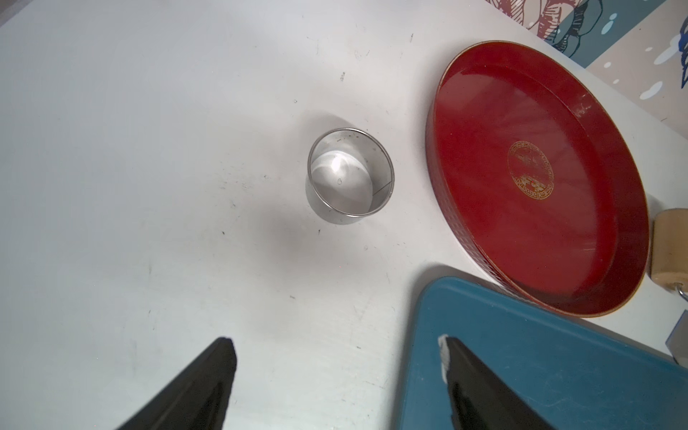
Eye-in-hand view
Question: how far is the blue tray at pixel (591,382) in front of gripper along the direction its pointing
Give it in metres. No need to be exact. Number only.
Answer: 0.08

Question: The blue tray: left or right of the hand?
Answer: right

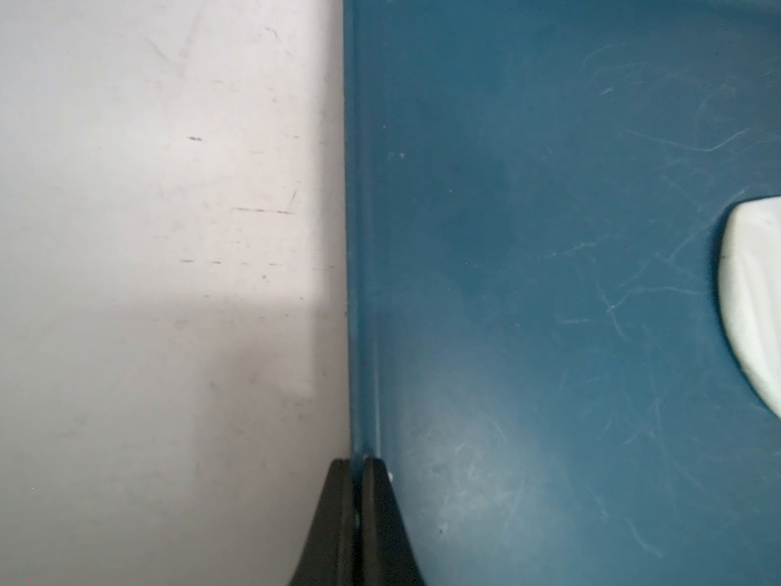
Question: how far is the blue tray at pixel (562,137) in front of gripper along the direction its pointing
Give it in metres. No need to be exact. Number only.
Answer: 0.06

Question: The blue tray: left or right of the hand?
Answer: right

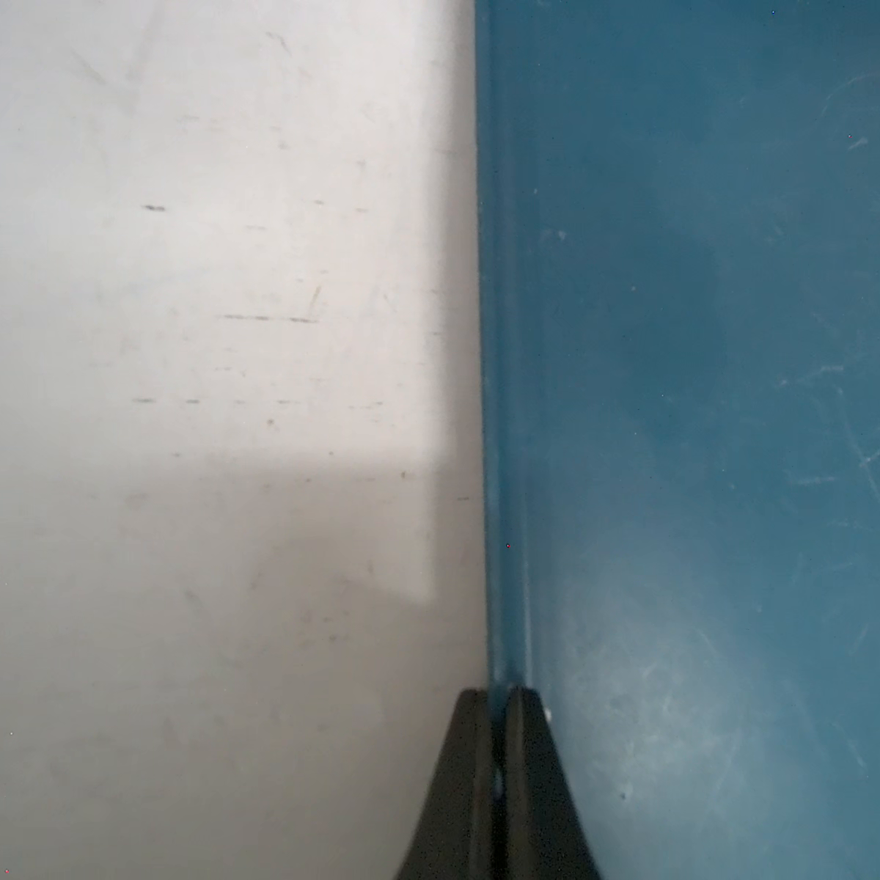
Question: how far is the blue tray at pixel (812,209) in front of gripper along the direction its pointing
Give it in metres. No need to be exact. Number only.
Answer: 0.06

Question: The blue tray: left or right of the hand?
Answer: right

